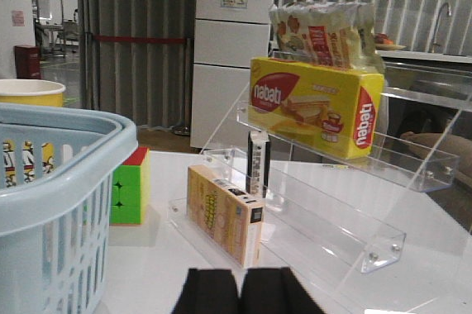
[request] Which lies at the greater depth: the basket at (39, 230) or the yellow nabati box at (320, 107)?
[reply] the yellow nabati box
[request] To grasp the yellow nabati box at (320, 107), what opening width is needed? Report lengths in inches.
[reply] 3.6 inches
